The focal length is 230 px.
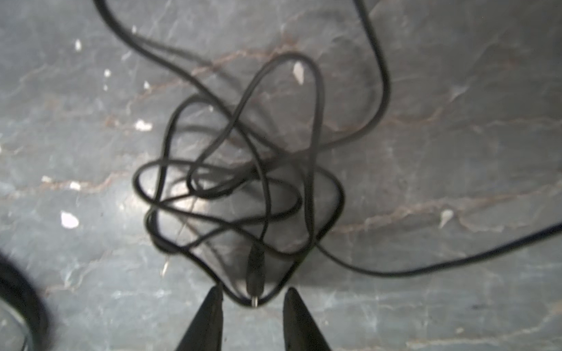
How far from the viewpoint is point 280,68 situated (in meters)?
0.08

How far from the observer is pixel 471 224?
0.333ft

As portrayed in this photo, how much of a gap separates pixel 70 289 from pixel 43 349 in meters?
0.04

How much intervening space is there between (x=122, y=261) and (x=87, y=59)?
0.263 ft

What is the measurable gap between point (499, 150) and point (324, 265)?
0.07 meters

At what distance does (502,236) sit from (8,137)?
0.651 feet

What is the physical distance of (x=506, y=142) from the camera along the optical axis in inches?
3.56

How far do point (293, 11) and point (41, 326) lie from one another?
177 millimetres

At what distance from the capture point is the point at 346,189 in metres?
0.09

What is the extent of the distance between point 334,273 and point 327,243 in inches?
0.61

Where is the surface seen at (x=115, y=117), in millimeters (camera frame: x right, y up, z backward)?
(-61, 20, -77)

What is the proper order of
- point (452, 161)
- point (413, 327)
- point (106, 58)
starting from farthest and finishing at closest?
point (413, 327) > point (452, 161) > point (106, 58)

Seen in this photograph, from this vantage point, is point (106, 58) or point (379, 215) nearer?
point (106, 58)

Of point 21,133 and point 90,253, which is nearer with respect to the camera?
point 21,133

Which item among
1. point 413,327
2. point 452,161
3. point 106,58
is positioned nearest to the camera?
point 106,58

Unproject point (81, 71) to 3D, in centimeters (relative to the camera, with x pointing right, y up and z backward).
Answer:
(-7.0, 3.4, -7.1)

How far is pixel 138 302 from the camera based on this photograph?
0.352ft

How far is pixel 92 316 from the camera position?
0.357 feet

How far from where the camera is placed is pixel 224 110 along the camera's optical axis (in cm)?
7.9

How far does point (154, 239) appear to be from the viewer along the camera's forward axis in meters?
0.10

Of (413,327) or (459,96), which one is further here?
(413,327)

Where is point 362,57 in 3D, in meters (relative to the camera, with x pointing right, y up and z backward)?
(0.026, 0.036, -0.077)

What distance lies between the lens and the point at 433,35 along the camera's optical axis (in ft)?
0.25
